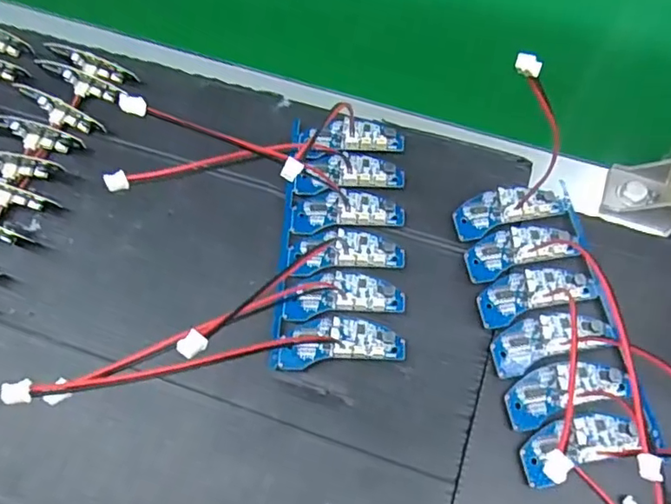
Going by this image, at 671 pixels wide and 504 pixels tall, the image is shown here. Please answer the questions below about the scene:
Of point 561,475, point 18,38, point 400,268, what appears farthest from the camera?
point 18,38

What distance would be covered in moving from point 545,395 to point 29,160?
0.32m

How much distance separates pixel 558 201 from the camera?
321 mm

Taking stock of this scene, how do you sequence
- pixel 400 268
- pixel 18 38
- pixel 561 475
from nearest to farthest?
pixel 561 475
pixel 400 268
pixel 18 38

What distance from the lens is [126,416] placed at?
287 millimetres

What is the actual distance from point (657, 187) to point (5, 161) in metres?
0.39

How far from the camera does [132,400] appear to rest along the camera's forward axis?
291mm

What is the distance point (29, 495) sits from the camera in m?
0.27

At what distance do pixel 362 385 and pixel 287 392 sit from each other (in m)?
0.04

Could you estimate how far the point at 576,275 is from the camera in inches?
11.86

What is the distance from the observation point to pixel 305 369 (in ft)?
0.95

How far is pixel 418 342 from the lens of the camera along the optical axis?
300 mm

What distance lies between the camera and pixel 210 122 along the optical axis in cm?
35.9

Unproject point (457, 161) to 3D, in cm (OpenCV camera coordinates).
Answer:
(7.5, -5.6, 34.4)

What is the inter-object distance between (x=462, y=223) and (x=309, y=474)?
6.21 inches

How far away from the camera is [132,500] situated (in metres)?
0.27

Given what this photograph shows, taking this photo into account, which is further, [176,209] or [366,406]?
[176,209]

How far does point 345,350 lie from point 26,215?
0.695ft

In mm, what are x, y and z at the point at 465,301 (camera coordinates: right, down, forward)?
(72, 28, 306)

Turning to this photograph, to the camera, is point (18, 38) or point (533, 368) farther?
point (18, 38)

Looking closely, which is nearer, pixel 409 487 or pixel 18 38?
pixel 409 487

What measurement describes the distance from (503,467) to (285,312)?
134 mm

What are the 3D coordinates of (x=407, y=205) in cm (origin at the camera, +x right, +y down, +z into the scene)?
(4.3, -2.8, 33.0)
